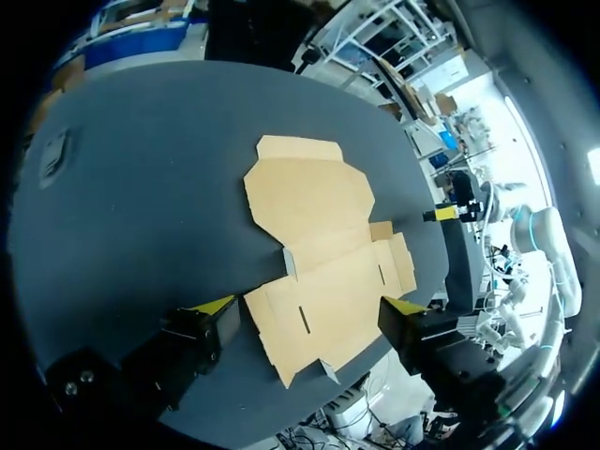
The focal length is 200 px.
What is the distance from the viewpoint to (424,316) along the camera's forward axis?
3.01 inches

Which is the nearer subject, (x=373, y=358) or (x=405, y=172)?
(x=373, y=358)

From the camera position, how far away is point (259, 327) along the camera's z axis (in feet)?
0.651

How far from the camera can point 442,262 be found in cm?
59.5

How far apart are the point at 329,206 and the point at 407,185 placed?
0.358m

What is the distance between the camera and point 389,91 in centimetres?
264.7

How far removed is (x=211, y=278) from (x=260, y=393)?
0.560 ft

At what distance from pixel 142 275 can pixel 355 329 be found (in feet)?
1.087

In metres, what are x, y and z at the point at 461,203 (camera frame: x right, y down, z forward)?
(0.349, -0.064, 0.349)

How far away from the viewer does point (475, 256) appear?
107.2 cm

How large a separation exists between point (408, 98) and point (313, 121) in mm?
1202

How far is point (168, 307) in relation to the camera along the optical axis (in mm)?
169

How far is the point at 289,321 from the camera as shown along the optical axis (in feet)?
0.815

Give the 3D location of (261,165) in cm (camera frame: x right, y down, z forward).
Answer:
(-7.2, -10.1, 28.1)

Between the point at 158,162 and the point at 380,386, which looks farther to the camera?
the point at 380,386

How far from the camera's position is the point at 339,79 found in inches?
81.82

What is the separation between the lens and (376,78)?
2473mm

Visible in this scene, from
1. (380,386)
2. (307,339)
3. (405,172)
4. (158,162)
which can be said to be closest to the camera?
(158,162)

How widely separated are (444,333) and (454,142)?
2.185 m

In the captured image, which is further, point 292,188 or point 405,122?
point 405,122

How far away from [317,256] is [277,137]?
20.7cm

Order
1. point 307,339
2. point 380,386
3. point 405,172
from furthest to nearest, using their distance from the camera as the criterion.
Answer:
point 380,386
point 405,172
point 307,339

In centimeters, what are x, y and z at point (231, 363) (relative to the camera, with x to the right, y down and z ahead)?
(-9.6, 16.2, 19.0)
